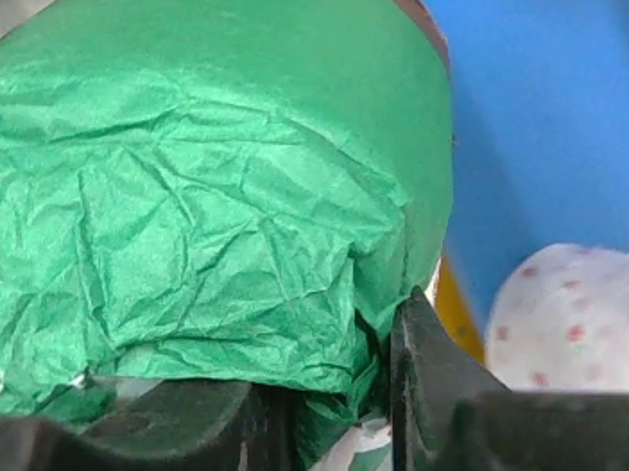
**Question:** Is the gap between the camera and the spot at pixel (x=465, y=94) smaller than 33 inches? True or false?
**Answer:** True

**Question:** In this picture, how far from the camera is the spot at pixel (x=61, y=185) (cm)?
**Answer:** 10.1

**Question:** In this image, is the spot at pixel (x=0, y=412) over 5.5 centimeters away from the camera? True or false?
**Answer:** False

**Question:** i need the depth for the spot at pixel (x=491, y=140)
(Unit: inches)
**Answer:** 15.9

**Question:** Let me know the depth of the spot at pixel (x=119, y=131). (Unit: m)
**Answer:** 0.102

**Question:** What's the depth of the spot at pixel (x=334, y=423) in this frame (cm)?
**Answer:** 11.0

